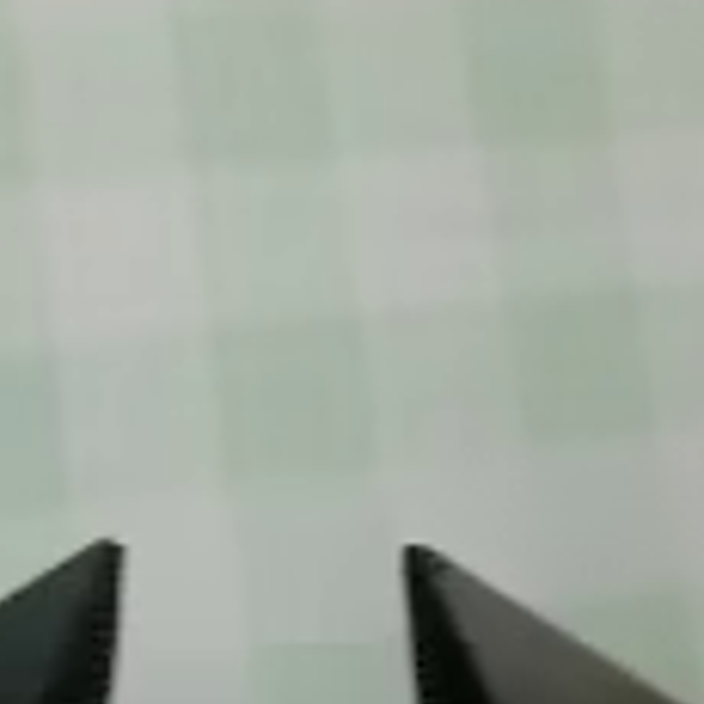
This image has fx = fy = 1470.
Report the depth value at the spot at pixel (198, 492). The depth is 35.8 cm.
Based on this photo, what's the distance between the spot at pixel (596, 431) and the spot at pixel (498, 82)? About 9.5 cm.
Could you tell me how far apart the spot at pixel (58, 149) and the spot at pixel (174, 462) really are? It comes to 8.1 cm.
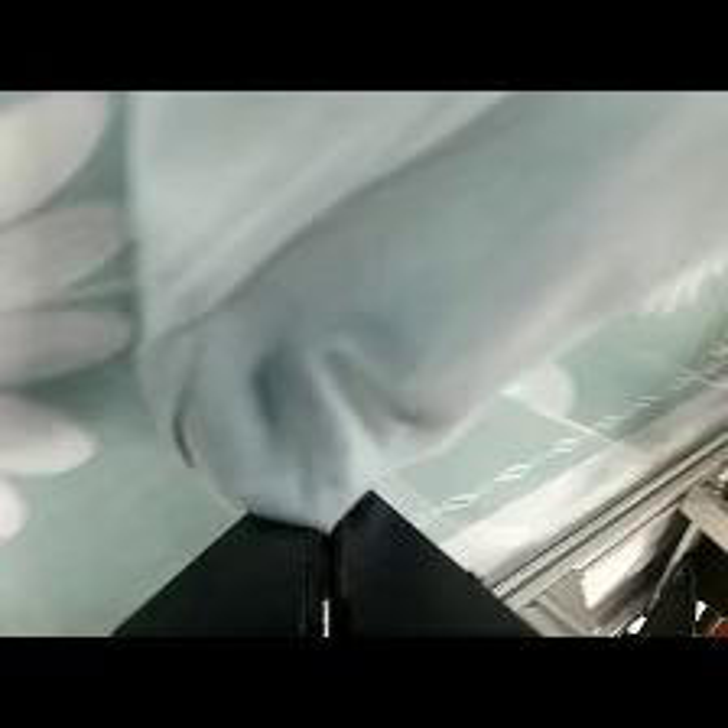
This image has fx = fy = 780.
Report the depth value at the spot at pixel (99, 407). The depth is 15.8 cm.
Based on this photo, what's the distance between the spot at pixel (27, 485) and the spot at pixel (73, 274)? About 4.6 cm.
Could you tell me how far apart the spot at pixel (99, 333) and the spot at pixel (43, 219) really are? It comes to 2.6 cm.
